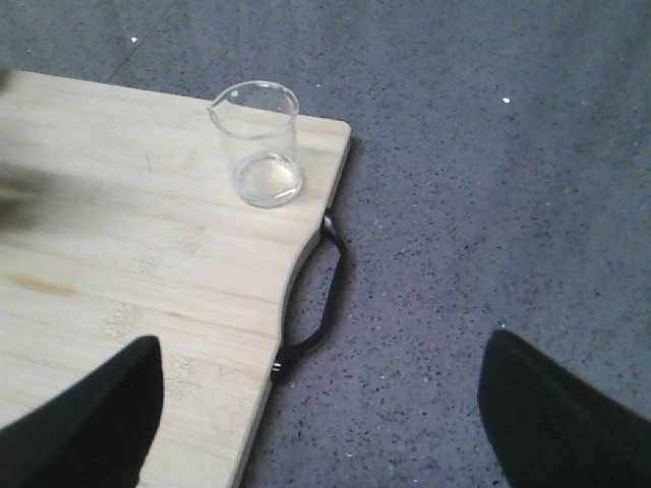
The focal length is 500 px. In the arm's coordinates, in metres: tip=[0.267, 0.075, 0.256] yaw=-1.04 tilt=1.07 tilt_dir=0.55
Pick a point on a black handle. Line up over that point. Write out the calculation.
Black handle: pixel (337, 276)
Spot straight below the gripper: below the image
Offset right in the image ~ -0.001 m
Offset up in the image ~ 0.115 m
Image right, in the arm's axes = (cos(yaw), sin(yaw)) = (cos(-1.04), sin(-1.04)) = (0.506, -0.862)
Image up, in the arm's axes = (-sin(yaw), cos(yaw)) = (0.862, 0.506)
Move = offset right * image right + offset up * image up = -0.001 * (0.506, -0.862) + 0.115 * (0.862, 0.506) = (0.099, 0.059) m
Goal = tip + move = (0.267, 0.075) + (0.099, 0.059) = (0.366, 0.134) m
Length of the move = sqrt(0.099**2 + 0.059**2) = 0.115 m
Lined up before moving (within 0.02 m)? 0.115 >= 0.02, so no
